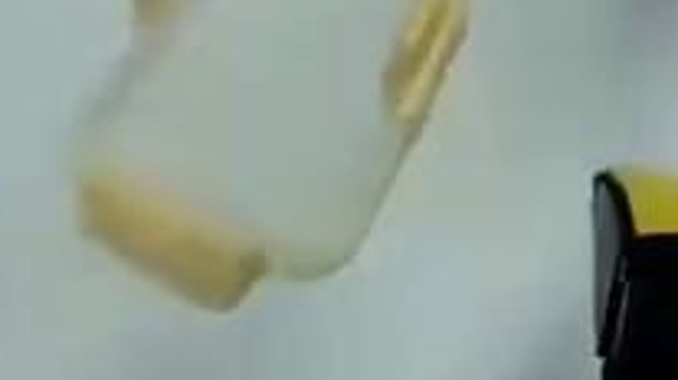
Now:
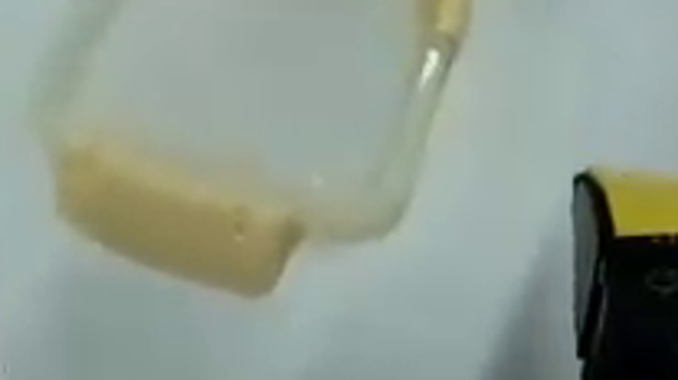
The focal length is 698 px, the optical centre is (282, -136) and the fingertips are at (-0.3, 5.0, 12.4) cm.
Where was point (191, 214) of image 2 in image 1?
[181, 243]
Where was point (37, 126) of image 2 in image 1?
[67, 164]
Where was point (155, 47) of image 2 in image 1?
[172, 109]
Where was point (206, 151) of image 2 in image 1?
[201, 195]
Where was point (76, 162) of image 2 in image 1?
[95, 196]
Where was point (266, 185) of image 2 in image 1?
[245, 225]
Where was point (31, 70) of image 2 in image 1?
[68, 118]
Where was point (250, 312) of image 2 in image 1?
[216, 326]
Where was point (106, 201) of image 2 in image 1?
[115, 228]
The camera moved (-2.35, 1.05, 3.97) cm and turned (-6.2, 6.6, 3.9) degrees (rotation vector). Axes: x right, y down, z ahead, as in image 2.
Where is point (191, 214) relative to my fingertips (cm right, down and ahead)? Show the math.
Same point in image 1: (181, 243)
Lens distortion: noticeable, but triangulation still works here
With the camera's turn undone = (181, 243) rotated by (6.2, -6.6, -3.9) degrees = (128, 165)
Disparity in x = 128 - 191 = -63 px
Pixels from centre = 128 - 282 = -154 px
Depth = (focal length * move right - pixels from centre * move ahead) / disparity = (698 * (-2.35) - (-154) * 3.97) / (-63) = (-1640.3 - (-611.38)) / (-63) = -1028.92 / (-63) = 16.3 cm
Right of the camera: about -2.3 cm
Down from the camera: about 9.0 cm
Offset = (right, down, depth) - fingertips = (-2.3, 9.0, 16.3) - (-0.3, 5.0, 12.4) = (-2.0, 4.0, 3.9) cm
Would the fingertips close on that exact spot? no
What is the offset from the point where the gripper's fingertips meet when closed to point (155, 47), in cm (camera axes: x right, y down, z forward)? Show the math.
Same point in image 1: (172, 109)
Lens distortion: noticeable, but triangulation still works here
With the camera's turn undone = (172, 109) rotated by (6.2, -6.6, -3.9) degrees = (107, 41)
Disparity in x = 107 - 155 = -48 px
Pixels from centre = 107 - 282 = -175 px
Depth = (focal length * move right - pixels from centre * move ahead) / disparity = (698 * (-2.35) - (-175) * 3.97) / (-48) = (-1640.3 - (-694.75)) / (-48) = -945.55 / (-48) = 19.7 cm
Right of the camera: about -3.7 cm
Down from the camera: about 5.3 cm
Offset = (right, down, depth) - fingertips = (-3.7, 5.3, 19.7) - (-0.3, 5.0, 12.4) = (-3.4, 0.3, 7.3) cm
Would the fingertips close on that exact spot? no
